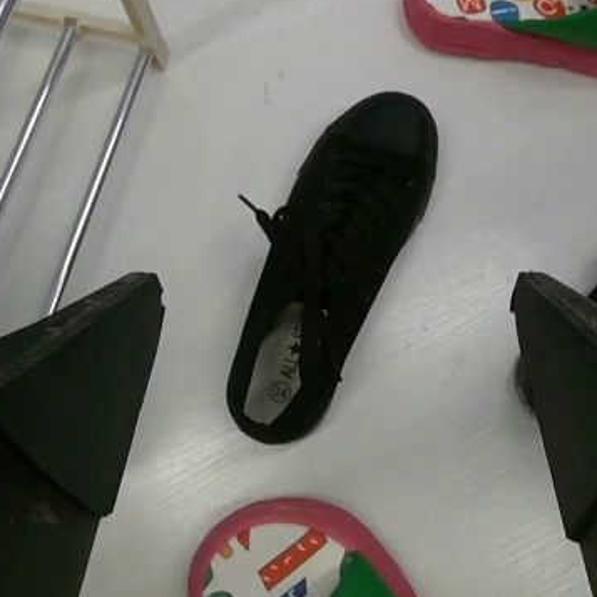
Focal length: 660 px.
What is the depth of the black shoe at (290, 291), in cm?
43.3
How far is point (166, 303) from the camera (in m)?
0.440
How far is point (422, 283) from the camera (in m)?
0.455
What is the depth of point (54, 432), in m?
0.099
